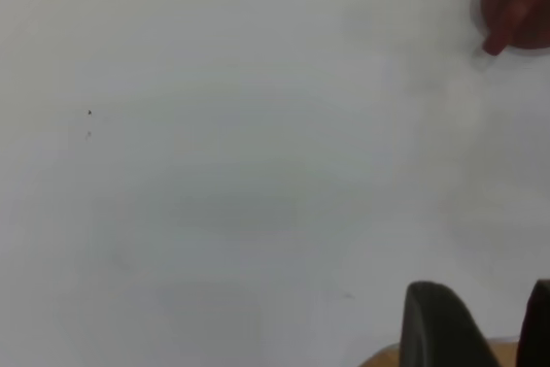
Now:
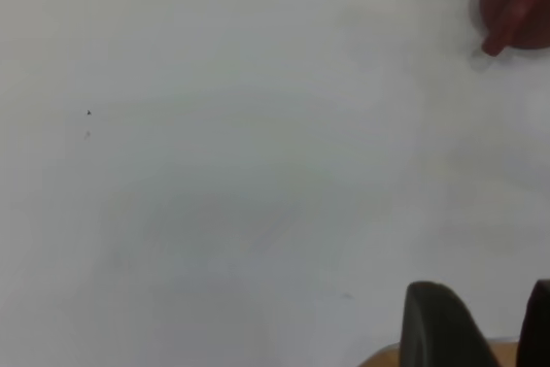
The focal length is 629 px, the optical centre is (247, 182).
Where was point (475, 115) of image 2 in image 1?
[476, 116]
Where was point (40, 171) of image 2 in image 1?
[40, 171]
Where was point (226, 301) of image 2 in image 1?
[225, 301]
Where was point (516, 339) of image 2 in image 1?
[516, 339]
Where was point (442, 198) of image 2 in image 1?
[442, 198]
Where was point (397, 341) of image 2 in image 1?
[397, 341]
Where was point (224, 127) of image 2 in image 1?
[224, 127]
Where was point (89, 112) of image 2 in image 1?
[89, 113]
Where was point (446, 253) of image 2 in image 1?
[446, 253]
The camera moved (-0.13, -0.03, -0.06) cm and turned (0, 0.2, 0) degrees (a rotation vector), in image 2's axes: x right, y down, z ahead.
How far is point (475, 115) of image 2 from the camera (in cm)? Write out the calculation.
Same point in image 1: (476, 116)
Lens distortion: small
Corrected for the turn = (476, 116) rotated by (0, -0.2, 0) degrees = (474, 116)
Parallax in x = 474 − 475 = -1 px, too small to triangulate
Depth by eye ≈ 54.2 cm
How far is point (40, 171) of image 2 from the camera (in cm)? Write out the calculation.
Same point in image 1: (40, 171)
Lens distortion: small
Corrected for the turn = (40, 171) rotated by (0, -0.2, 0) degrees = (38, 171)
Parallax in x = 38 − 40 = -2 px, too small to triangulate
Depth by eye ≈ 51.6 cm
